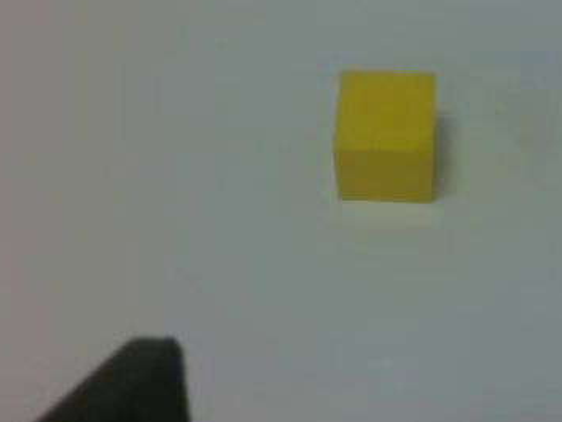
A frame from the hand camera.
Question: What depth does the camera see the yellow cube seen at x=389, y=107 at? Use a full sentence.
Answer: From where the picture was taken, the yellow cube seen at x=389, y=107 is about 39.1 cm away.

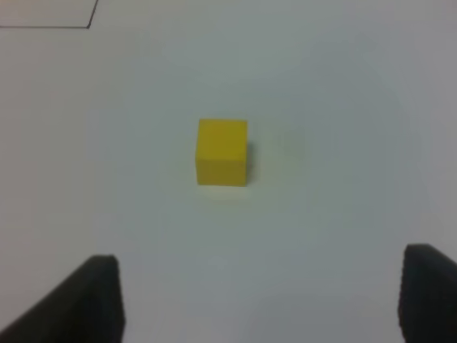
Question: What depth does the camera see the yellow cube seen at x=223, y=137 at? Use a full sentence.
Answer: From where the picture was taken, the yellow cube seen at x=223, y=137 is about 39.1 cm away.

